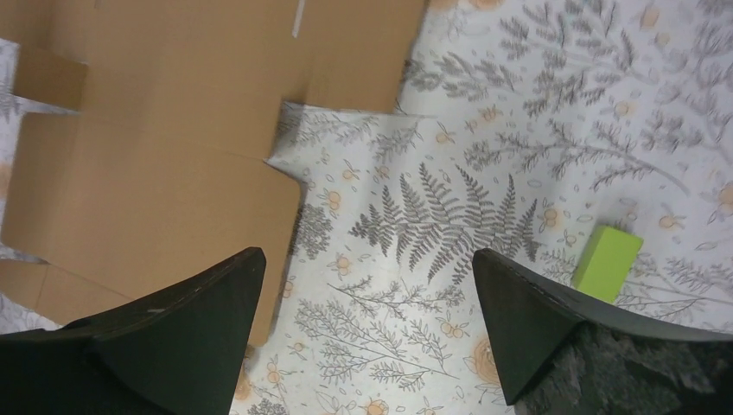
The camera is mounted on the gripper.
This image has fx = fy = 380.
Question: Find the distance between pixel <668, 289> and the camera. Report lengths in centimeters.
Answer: 27.1 cm

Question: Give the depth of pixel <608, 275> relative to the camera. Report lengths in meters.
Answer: 0.261 m

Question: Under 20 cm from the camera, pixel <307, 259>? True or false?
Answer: false

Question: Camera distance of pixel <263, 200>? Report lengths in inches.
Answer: 14.2 in

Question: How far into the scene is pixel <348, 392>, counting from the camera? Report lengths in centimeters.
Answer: 34.0 cm

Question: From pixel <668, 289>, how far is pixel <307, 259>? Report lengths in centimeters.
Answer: 28.9 cm

